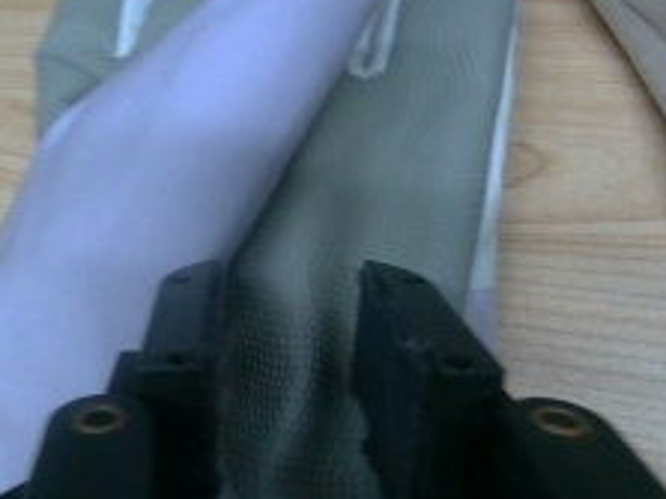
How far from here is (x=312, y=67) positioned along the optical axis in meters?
0.093

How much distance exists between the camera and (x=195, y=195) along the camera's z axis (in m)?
0.087

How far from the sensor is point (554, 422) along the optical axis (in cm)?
7.4

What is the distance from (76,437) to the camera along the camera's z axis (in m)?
0.060

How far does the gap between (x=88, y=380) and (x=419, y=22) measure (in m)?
0.089

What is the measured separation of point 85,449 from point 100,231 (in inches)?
1.39

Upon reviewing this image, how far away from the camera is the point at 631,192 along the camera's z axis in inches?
5.89

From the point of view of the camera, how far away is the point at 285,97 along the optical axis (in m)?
0.091

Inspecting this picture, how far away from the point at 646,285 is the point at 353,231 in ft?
0.220

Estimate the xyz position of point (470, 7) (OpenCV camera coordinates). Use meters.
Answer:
(0.024, -0.044, 0.128)

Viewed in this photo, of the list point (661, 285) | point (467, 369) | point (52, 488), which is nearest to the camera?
point (52, 488)

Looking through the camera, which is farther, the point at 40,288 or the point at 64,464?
the point at 40,288

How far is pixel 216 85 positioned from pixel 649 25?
116 mm

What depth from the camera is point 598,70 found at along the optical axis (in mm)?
167

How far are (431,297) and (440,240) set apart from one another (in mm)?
20

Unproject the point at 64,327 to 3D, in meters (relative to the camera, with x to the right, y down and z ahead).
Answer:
(-0.036, 0.010, 0.082)

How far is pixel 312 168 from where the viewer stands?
0.111 meters

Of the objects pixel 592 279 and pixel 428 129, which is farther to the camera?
pixel 592 279

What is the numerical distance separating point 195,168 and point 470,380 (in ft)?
0.144

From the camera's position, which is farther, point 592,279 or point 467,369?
point 592,279

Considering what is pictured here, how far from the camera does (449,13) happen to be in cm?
12.7

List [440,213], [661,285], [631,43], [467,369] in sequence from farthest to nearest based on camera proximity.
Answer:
[631,43], [661,285], [440,213], [467,369]

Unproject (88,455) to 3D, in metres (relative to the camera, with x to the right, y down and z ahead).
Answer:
(-0.023, 0.020, 0.058)
